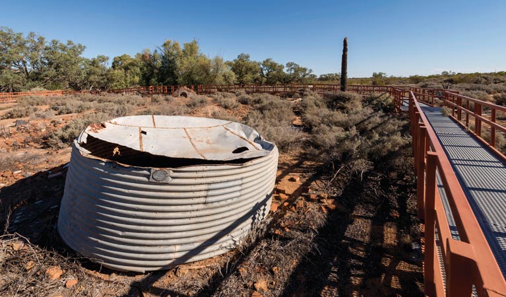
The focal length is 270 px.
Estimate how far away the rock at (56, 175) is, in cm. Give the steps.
Edge pixels: (47, 177), (63, 172)
Real size ≈ 38.0 cm
Size in the image = √((63 − 47)² + (177 − 172)²) = 17 px
Depth = focal length × real size ÷ size in the image = 270 × 38.0 ÷ 17 = 603.5 cm
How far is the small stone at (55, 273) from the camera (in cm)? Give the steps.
Edge pixels: (47, 277), (61, 268)
Real size ≈ 19.6 cm
Size in the image = √((61 − 47)² + (277 − 268)²) = 17 px
Depth = focal length × real size ÷ size in the image = 270 × 19.6 ÷ 17 = 311.3 cm
